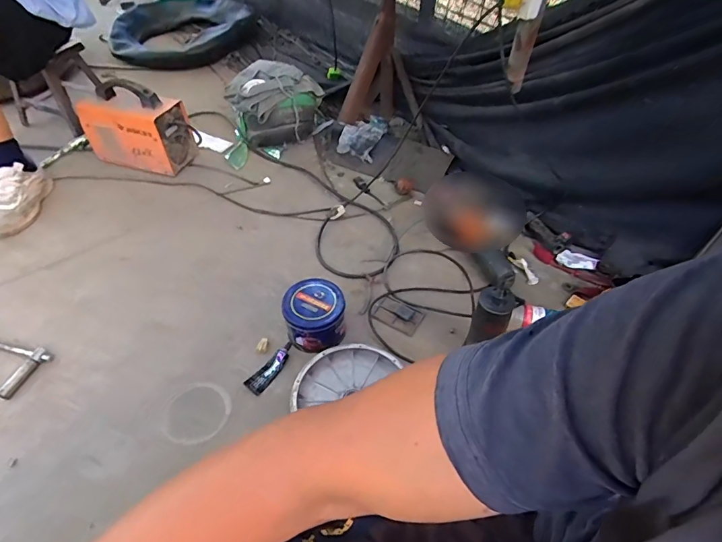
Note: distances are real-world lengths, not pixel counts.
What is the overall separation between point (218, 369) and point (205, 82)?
115.5 cm

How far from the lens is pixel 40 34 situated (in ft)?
3.605

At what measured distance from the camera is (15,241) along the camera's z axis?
1079 millimetres

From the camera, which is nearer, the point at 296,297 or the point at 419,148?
the point at 296,297

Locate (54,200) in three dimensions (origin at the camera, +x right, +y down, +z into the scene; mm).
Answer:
(-815, -187, 1185)

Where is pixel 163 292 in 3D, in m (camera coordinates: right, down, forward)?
(-0.441, 0.049, 0.994)

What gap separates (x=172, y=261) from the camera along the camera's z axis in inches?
41.37

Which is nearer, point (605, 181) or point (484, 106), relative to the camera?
point (605, 181)

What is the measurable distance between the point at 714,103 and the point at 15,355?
130.5cm

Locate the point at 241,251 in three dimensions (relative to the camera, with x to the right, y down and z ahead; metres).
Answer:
(-0.285, -0.046, 1.061)

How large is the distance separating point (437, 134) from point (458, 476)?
105.3 cm

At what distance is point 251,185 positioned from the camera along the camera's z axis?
121.2 cm

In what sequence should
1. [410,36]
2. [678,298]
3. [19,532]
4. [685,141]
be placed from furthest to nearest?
[410,36] > [685,141] > [19,532] > [678,298]

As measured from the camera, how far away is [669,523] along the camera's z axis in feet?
0.649

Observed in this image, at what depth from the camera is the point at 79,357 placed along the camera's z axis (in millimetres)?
879

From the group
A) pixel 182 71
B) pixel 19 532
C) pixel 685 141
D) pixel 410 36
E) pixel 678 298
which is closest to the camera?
pixel 678 298

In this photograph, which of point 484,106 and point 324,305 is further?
point 484,106

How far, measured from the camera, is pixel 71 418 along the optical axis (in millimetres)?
800

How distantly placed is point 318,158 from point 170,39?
3.000 feet

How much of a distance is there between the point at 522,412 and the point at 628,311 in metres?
0.070

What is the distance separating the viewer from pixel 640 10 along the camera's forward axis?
2.212 ft

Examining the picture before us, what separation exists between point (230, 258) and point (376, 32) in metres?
0.647

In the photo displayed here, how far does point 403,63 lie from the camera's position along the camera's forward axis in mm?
1136
